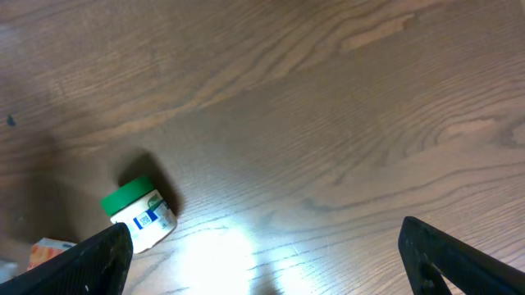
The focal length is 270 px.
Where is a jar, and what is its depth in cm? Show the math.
Location: (135, 207)
Edge pixels: (121, 188), (159, 240)
Size in the image = √((159 - 121)² + (240 - 188)²) = 64 px
Physical size ≈ 8.1 cm
Distance = focal length × physical size / size in the image = 270 × 8.1 / 64 = 34.2 cm
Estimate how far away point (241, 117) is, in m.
0.388
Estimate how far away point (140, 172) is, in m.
0.388
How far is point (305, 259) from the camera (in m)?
0.407
